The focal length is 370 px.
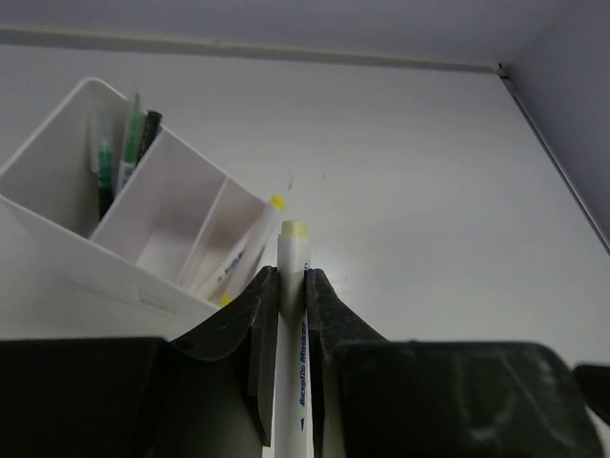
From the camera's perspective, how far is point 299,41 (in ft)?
1.72

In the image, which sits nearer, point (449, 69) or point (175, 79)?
point (175, 79)

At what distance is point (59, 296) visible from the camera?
0.947 ft

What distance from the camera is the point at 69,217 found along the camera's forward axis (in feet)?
0.83

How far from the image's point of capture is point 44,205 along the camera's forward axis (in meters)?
0.22

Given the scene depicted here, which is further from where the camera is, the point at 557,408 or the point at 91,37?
the point at 91,37

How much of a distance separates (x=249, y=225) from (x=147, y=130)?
0.11 m

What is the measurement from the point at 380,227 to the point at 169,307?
0.796ft

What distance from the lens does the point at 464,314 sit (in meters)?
0.41

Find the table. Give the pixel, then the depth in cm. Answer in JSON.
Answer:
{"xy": [429, 171], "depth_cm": 48.9}

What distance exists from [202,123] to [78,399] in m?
0.41

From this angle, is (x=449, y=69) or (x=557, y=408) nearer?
(x=557, y=408)

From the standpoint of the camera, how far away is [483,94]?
0.62 meters

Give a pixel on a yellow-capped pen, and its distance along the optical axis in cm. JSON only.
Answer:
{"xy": [294, 237], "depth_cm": 14.3}

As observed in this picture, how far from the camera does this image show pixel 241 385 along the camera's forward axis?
0.07m

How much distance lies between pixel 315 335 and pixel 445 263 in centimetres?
38.1

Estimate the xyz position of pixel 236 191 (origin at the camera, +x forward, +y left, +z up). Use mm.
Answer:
(286, 54, 33)

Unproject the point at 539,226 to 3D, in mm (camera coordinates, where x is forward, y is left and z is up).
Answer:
(513, -323, 11)

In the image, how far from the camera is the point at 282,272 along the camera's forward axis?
14.0 cm
